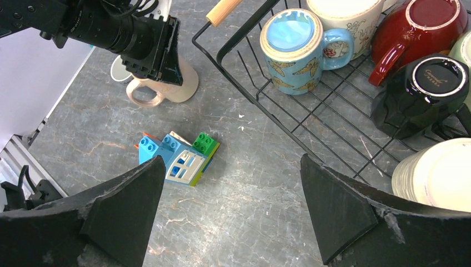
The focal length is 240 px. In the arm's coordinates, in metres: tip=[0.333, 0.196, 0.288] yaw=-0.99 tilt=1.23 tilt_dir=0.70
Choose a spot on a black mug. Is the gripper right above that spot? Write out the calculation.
Black mug: at (422, 94)
Where the gripper would land: (285, 194)
Offset right in the image ~ 0.167 m
Offset up in the image ~ 0.090 m
Image right, in the arm's axes = (cos(yaw), sin(yaw)) = (cos(-0.99), sin(-0.99)) = (0.549, -0.836)
Image up, in the arm's axes = (-sin(yaw), cos(yaw)) = (0.836, 0.549)
Move = offset right * image right + offset up * image up = 0.167 * (0.549, -0.836) + 0.090 * (0.836, 0.549) = (0.167, -0.090) m
Goal = tip + move = (0.333, 0.196) + (0.167, -0.090) = (0.500, 0.106) m
Distance to move = sqrt(0.167**2 + (-0.090)**2) = 0.190 m
Lined up (within 0.02 m)? 0.190 >= 0.02, so no
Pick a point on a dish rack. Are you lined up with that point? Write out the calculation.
Dish rack: at (319, 108)
Where the gripper would land: (285, 194)
Offset right in the image ~ 0.069 m
Offset up in the image ~ 0.141 m
Image right, in the arm's axes = (cos(yaw), sin(yaw)) = (cos(-0.99), sin(-0.99)) = (0.549, -0.836)
Image up, in the arm's axes = (-sin(yaw), cos(yaw)) = (0.836, 0.549)
Move = offset right * image right + offset up * image up = 0.069 * (0.549, -0.836) + 0.141 * (0.836, 0.549) = (0.156, 0.020) m
Goal = tip + move = (0.333, 0.196) + (0.156, 0.020) = (0.489, 0.216) m
Distance to move = sqrt(0.156**2 + 0.020**2) = 0.157 m
Lined up (within 0.02 m)? 0.157 >= 0.02, so no
